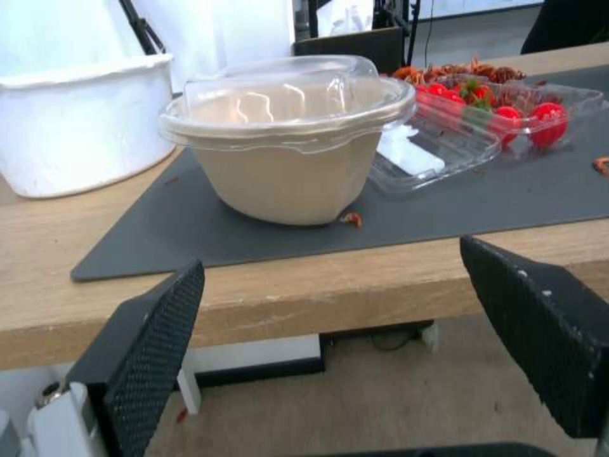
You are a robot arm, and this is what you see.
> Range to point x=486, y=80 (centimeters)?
~39.4 cm
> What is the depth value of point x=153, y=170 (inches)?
~15.2 in
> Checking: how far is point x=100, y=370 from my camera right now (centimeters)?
~7.0 cm
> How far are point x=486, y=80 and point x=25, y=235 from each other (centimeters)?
~53.1 cm
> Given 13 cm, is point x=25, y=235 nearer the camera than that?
no
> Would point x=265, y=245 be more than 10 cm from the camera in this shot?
yes
